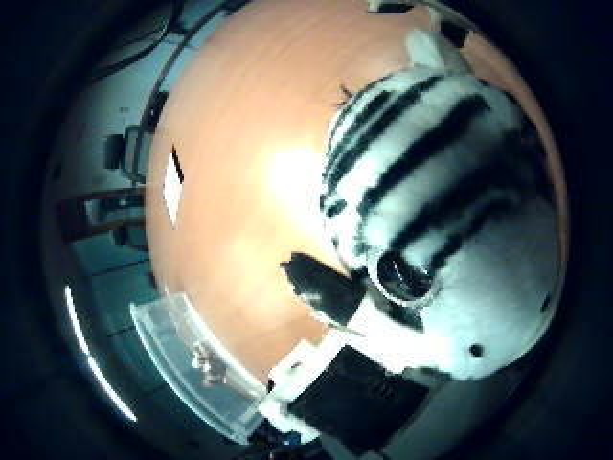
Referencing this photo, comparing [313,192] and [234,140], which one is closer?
[313,192]

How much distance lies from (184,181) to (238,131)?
0.17 metres

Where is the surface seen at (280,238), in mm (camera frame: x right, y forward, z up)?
(-21, 120, -10)

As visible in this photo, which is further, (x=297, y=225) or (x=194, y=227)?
(x=194, y=227)

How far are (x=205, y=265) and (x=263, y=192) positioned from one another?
0.579 feet

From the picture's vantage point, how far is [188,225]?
218 millimetres

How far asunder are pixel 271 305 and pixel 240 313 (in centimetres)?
7.8

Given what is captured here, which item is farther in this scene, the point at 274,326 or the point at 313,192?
the point at 274,326

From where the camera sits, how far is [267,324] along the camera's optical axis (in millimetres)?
151

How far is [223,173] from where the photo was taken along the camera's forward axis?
0.15m

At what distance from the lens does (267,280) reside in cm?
13.6

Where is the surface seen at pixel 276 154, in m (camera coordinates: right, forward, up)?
(-0.024, 0.110, 0.059)

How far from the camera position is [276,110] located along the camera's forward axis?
0.10m

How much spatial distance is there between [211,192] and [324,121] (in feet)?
0.52

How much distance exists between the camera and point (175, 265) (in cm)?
33.1

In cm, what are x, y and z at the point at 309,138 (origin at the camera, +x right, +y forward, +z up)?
(0.3, 9.5, 6.4)

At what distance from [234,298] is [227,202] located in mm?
129

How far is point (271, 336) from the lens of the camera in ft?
0.50

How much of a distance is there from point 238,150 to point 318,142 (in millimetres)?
90

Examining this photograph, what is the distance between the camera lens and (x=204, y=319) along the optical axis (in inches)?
11.28

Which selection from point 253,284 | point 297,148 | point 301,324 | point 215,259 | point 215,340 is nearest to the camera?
point 297,148

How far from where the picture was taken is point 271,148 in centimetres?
11.2

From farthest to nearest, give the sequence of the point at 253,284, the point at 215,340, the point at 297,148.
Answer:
the point at 215,340, the point at 253,284, the point at 297,148
